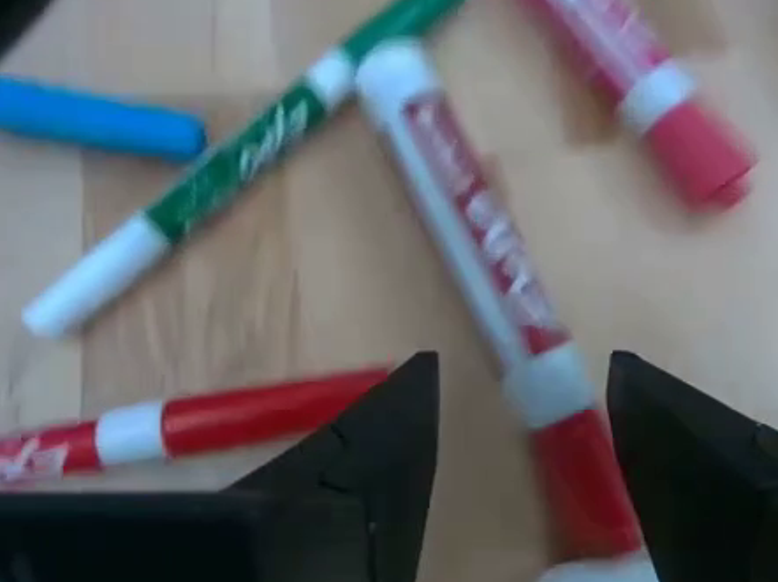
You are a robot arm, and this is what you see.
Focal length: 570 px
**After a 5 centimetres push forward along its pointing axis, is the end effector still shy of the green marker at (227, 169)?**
Nope

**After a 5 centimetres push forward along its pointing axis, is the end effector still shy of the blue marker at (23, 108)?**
Nope

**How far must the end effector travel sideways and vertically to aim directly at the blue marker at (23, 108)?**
Left: 11.0 centimetres, up: 4.9 centimetres

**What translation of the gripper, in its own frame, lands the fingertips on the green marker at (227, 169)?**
Left: 6.7 centimetres, up: 3.5 centimetres, forward: 3.4 centimetres

